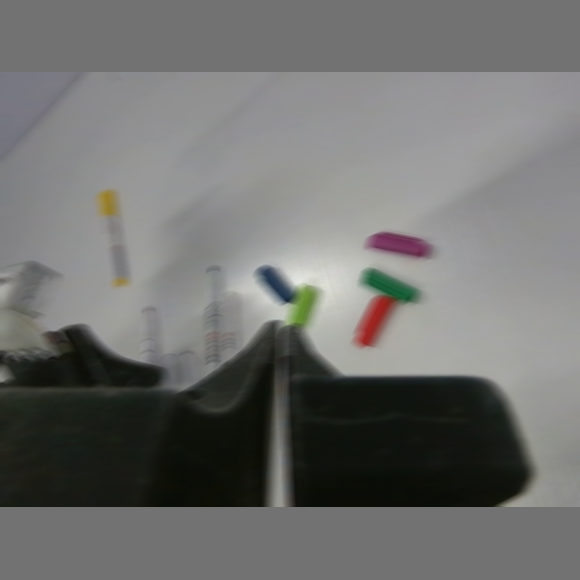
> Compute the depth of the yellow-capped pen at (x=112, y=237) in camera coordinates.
18.0 in.
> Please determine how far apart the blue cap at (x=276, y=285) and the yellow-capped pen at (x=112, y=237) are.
10.7 in.
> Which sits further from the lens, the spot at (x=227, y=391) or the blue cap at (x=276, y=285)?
The blue cap at (x=276, y=285).
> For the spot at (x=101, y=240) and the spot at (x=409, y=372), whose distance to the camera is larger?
The spot at (x=101, y=240).
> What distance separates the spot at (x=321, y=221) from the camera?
12.1 in.
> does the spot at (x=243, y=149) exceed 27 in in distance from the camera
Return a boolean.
False
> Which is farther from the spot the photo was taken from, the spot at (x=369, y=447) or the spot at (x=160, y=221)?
The spot at (x=160, y=221).
